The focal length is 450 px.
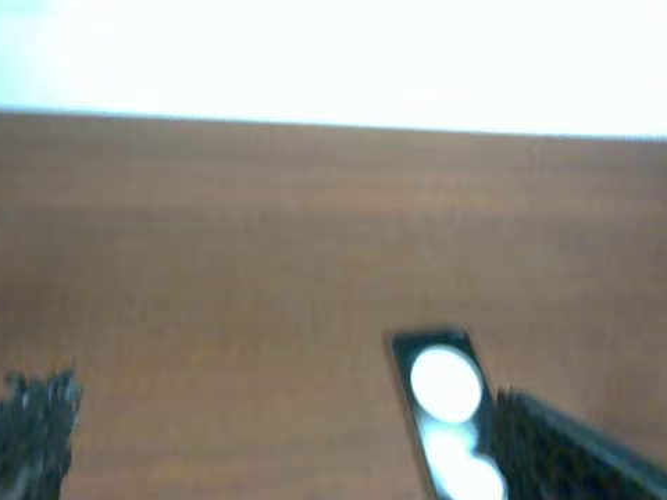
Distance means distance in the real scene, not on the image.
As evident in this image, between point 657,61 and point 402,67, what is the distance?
30.3cm

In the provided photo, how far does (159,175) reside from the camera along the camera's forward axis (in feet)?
1.529

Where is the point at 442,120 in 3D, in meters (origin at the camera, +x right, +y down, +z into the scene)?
(0.138, -0.166, 0.591)

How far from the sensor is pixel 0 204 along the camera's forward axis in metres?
0.412

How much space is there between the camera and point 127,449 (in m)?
0.310

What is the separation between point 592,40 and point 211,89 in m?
0.430

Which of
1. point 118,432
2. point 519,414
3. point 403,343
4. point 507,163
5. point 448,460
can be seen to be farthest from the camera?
point 507,163

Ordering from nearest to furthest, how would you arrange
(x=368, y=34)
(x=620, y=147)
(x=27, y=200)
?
(x=27, y=200)
(x=368, y=34)
(x=620, y=147)

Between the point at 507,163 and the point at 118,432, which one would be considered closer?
the point at 118,432

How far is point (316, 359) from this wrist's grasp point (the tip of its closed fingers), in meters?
0.285

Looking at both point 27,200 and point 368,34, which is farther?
point 368,34

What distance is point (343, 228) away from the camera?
0.462m

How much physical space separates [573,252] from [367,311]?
0.788ft

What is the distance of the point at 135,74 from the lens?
483 millimetres

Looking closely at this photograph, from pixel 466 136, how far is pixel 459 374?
322 mm

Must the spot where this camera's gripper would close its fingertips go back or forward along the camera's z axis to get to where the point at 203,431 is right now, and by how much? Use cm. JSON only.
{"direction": "forward", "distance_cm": 23.1}

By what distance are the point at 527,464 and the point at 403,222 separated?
398mm

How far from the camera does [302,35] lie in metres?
0.475

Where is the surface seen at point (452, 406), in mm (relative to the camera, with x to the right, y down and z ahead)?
(93, 123, 364)

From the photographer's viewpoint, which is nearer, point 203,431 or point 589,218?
point 203,431

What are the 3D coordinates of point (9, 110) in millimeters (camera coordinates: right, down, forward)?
(-378, -163, 490)

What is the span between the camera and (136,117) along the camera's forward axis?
1.685 ft

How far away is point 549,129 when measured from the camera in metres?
0.616

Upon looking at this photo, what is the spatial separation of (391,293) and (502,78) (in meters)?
0.311

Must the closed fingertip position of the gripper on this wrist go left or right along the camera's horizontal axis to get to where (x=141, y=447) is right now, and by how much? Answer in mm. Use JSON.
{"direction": "left", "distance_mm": 129}

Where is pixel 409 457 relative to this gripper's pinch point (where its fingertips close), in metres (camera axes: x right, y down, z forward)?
(0.065, 0.121, 0.246)

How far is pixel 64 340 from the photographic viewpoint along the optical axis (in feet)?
1.137
